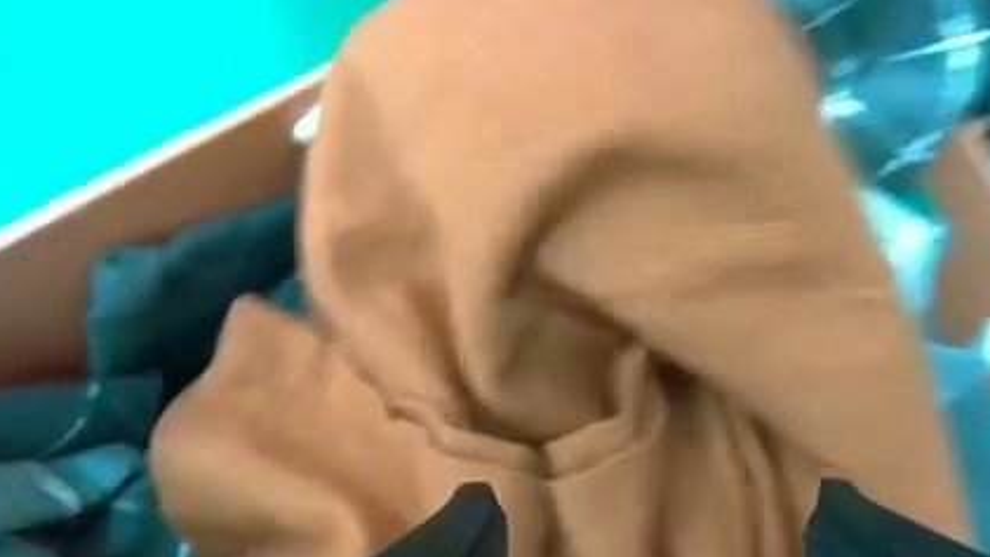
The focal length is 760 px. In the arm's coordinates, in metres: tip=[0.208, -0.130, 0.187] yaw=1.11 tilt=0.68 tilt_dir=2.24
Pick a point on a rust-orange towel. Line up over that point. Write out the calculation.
Rust-orange towel: at (556, 243)
Where the gripper would land: (579, 538)
Error right in the picture ≈ -0.011 m
Error up in the picture ≈ 0.048 m
Picture right, in the arm's axes = (cos(yaw), sin(yaw)) = (cos(1.11), sin(1.11)) = (0.445, 0.896)
Picture up, in the arm's axes = (-sin(yaw), cos(yaw)) = (-0.896, 0.445)
Move = error right * picture right + error up * picture up = -0.011 * (0.445, 0.896) + 0.048 * (-0.896, 0.445) = (-0.048, 0.012) m
Target = tip + move = (0.208, -0.130) + (-0.048, 0.012) = (0.160, -0.118) m
Distance to move = sqrt((-0.048)^2 + 0.012^2) = 0.049 m
Lined up already (within 0.02 m)? 0.049 >= 0.02, so no
